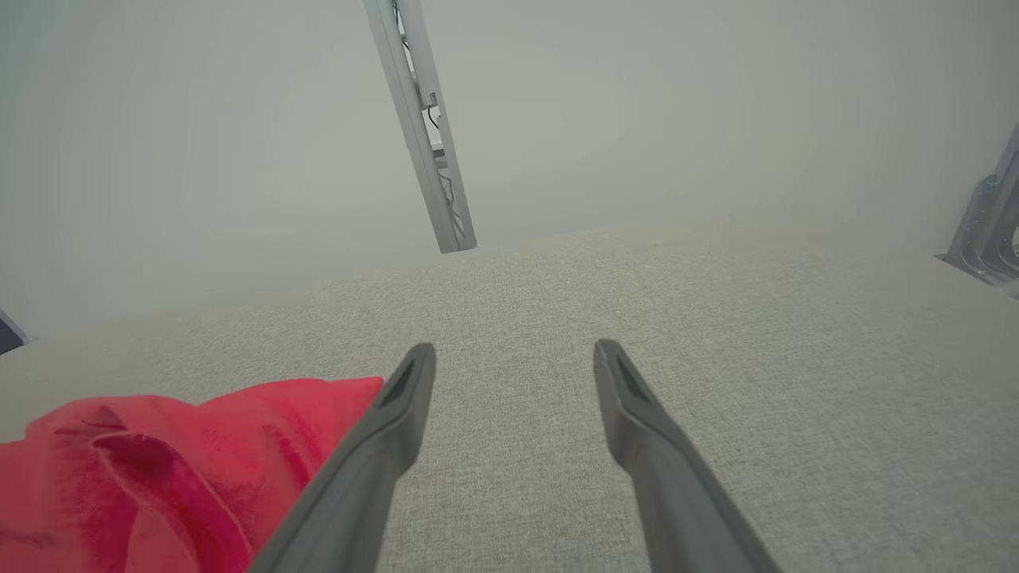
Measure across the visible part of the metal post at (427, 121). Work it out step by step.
Physical size ≈ 7.2 cm
Edges: (402, 129), (446, 116)
Size in the image = √((446 - 402)² + (129 - 116)²) = 46 px
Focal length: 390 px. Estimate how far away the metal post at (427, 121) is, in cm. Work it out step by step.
Distance = focal length · physical size / size in the image = 390 · 7.2 / 46 = 61.0 cm
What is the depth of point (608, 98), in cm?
60.2
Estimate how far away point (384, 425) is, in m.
0.08
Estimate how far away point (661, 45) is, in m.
0.56
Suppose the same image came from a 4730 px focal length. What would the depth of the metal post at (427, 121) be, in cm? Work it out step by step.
Distance = focal length · physical size / size in the image = 4730 · 7.2 / 46 = 740.3 cm
